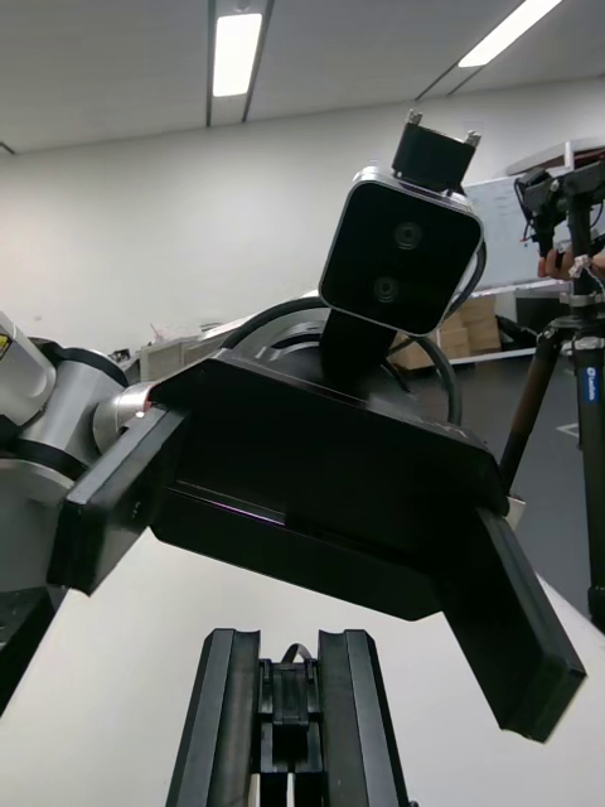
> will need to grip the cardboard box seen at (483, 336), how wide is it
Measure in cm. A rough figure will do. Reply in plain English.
About 31 centimeters.
